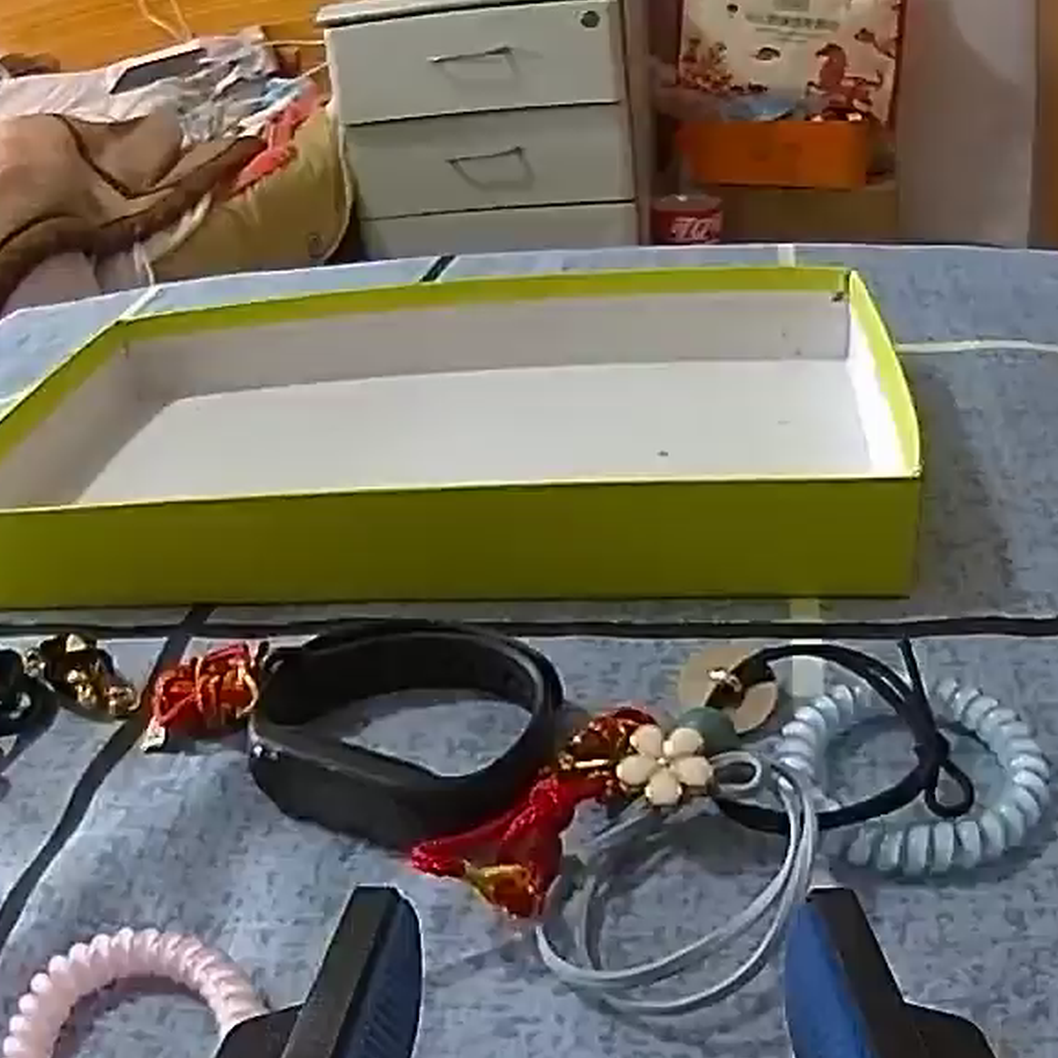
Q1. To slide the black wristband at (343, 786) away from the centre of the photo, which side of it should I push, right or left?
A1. Right

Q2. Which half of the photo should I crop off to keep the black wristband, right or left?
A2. Right

